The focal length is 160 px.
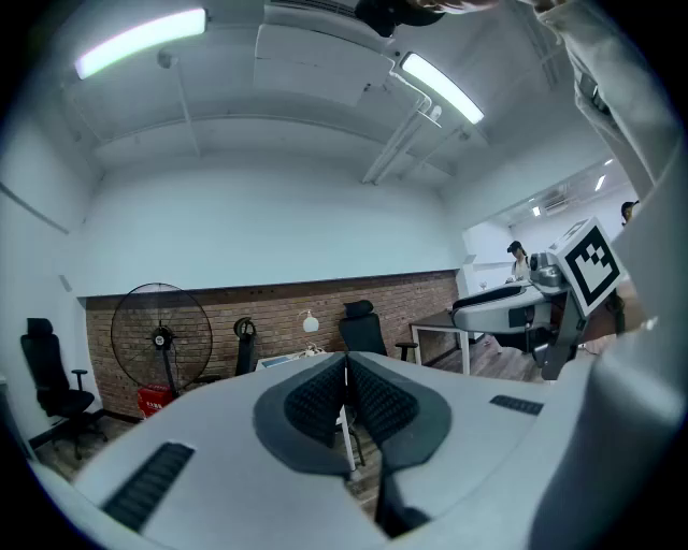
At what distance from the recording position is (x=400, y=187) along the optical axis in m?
2.378

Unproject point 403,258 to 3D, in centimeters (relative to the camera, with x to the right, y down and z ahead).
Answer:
(75.5, -22.2, 207.8)

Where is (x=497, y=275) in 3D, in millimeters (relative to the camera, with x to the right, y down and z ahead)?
(3827, 14, 3249)

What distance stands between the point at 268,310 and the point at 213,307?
532 millimetres

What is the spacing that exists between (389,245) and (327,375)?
2061 millimetres

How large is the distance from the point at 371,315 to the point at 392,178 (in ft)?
7.072

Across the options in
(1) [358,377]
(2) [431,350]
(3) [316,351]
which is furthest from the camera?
(2) [431,350]

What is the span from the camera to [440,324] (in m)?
1.661

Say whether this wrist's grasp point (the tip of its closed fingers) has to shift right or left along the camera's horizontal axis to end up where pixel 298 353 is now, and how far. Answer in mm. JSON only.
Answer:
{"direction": "left", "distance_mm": 457}

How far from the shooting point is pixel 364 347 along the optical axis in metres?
1.505

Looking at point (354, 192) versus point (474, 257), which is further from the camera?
point (474, 257)

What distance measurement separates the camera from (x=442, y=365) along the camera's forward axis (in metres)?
1.997

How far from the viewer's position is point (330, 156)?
1910 mm

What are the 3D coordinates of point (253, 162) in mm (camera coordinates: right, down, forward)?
(-1088, -1307, 1501)

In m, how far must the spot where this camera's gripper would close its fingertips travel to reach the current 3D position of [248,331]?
1.458

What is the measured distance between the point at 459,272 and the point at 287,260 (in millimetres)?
2905

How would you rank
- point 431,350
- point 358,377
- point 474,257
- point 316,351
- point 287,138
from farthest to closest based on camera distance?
point 474,257, point 431,350, point 287,138, point 316,351, point 358,377

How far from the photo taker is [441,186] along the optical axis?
9.083 ft

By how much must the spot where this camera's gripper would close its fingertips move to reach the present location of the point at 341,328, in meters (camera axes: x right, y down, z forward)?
(-0.061, 0.451, 1.373)

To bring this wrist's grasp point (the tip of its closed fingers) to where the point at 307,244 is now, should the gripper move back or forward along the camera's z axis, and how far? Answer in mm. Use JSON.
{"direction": "forward", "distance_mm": 1485}

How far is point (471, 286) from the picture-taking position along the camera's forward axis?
2.594 metres

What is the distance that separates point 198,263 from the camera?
45.18 inches

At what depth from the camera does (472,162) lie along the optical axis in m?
2.102

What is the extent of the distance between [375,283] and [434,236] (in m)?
1.421

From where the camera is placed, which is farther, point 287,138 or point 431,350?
point 431,350

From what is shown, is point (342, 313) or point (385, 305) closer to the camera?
point (342, 313)

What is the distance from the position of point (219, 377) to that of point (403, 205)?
310.1 cm
